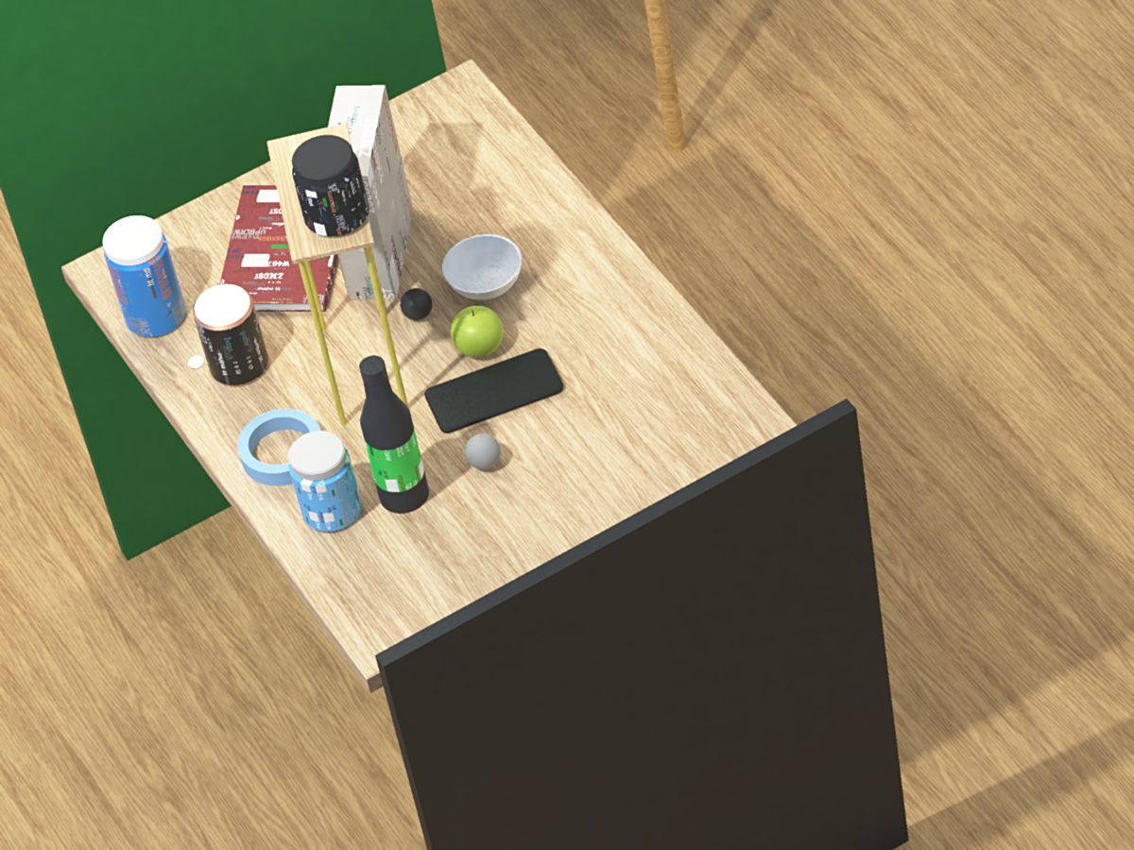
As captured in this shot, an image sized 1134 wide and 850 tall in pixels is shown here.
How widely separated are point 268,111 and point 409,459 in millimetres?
779

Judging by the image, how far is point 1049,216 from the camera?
6144 mm

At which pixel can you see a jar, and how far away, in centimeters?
[144, 276], 515.3 centimeters

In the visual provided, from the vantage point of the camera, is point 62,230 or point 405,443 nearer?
point 405,443

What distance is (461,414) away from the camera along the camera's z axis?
5079 millimetres

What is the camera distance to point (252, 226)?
5.322 meters

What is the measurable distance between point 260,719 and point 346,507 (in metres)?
0.831

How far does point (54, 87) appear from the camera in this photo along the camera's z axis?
531.8 cm

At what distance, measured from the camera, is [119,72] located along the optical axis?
5.359 m

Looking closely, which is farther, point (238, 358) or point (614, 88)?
point (614, 88)

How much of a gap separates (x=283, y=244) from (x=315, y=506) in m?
0.470

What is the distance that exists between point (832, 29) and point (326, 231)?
177.6 cm

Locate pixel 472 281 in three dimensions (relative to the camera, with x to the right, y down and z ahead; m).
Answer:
(-0.117, -0.176, 5.226)

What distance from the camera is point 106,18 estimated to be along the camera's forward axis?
5.291 meters

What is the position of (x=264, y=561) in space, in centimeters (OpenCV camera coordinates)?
(-42.2, 19.0, 591.1)

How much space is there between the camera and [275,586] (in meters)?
5.878

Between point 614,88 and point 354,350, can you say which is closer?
point 354,350

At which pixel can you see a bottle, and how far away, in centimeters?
(391, 442), 490.4 centimeters

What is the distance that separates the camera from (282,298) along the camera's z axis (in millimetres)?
5233
